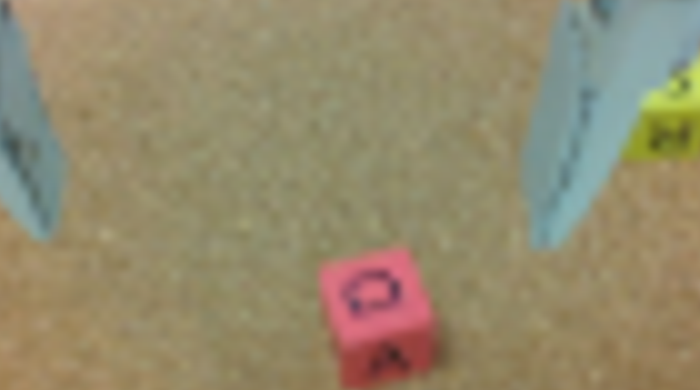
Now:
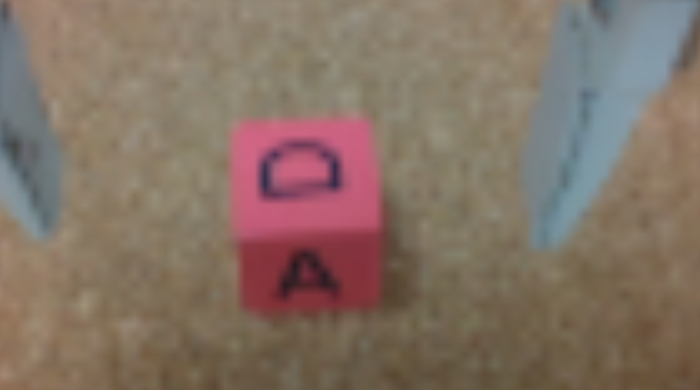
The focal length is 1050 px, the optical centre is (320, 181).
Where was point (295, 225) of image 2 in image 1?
[377, 330]
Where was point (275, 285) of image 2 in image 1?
[365, 369]
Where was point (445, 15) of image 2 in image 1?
[426, 148]
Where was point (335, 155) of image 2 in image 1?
[393, 277]
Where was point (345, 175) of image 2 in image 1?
[401, 290]
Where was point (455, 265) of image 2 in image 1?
[476, 331]
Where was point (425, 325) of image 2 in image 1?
[466, 377]
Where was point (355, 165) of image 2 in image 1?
[406, 282]
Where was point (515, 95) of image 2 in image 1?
[488, 201]
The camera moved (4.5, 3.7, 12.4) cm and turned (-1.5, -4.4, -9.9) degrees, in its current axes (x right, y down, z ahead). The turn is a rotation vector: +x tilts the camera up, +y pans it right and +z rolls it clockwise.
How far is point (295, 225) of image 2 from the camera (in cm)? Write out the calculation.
In image 1: (377, 330)
Lens distortion: small
Corrected for the turn = (377, 330) rotated by (1.5, 4.4, 9.9) degrees = (433, 318)
Parallax in x = 433 - 295 = 138 px
Pixels from centre = 433 - 320 = 113 px
Depth = (focal length × move right - pixels from centre × move ahead) / parallax = (1050 × 4.5 - 113 × 12.4) / 138 = (4725 - 1401.2) / 138 = 3323.8 / 138 = 24.1 cm
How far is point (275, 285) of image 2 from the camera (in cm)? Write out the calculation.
In image 1: (365, 369)
Lens distortion: small
Corrected for the turn = (365, 369) rotated by (1.5, 4.4, 9.9) degrees = (415, 354)
Parallax in x = 415 - 275 = 140 px
Pixels from centre = 415 - 320 = 95 px
Depth = (focal length × move right - pixels from centre × move ahead) / parallax = (1050 × 4.5 - 95 × 12.4) / 140 = (4725 - 1178) / 140 = 3547 / 140 = 25.3 cm
